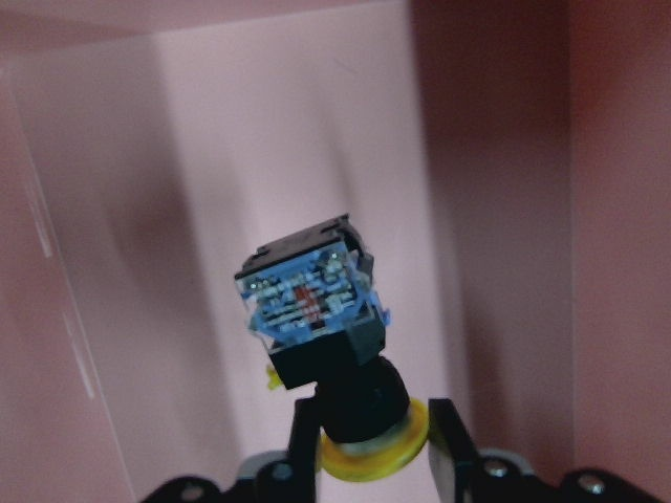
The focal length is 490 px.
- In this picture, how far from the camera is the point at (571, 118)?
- Close to 201 millimeters.
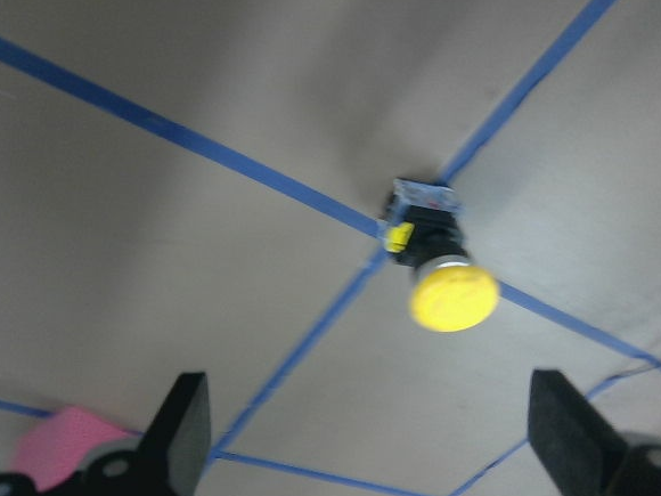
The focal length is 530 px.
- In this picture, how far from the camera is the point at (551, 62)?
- Close to 240 millimeters.
